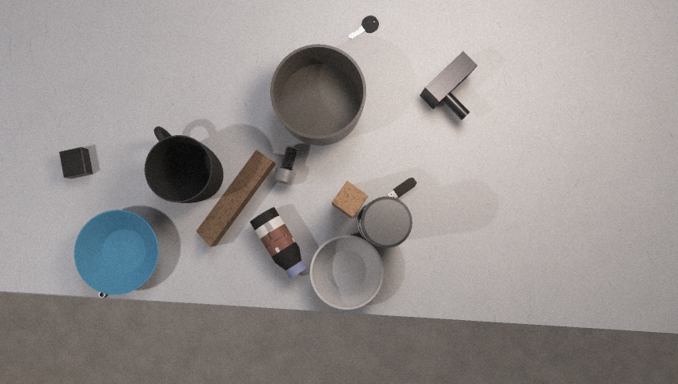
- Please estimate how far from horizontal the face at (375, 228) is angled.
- approx. 0 deg
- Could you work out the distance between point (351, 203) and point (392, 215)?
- approx. 6 cm
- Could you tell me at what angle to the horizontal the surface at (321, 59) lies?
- approx. 87 deg
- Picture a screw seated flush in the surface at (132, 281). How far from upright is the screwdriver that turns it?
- approx. 43 deg
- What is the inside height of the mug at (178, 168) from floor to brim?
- approx. 8 cm
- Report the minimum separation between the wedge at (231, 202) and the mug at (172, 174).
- approx. 1 cm
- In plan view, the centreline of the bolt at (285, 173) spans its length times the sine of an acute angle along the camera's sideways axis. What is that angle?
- approx. 12 deg
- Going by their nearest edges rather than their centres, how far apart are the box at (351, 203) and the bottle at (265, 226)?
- approx. 7 cm
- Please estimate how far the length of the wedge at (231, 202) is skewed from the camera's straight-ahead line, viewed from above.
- approx. 33 deg
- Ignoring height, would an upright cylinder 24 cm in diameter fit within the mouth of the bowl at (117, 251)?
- no
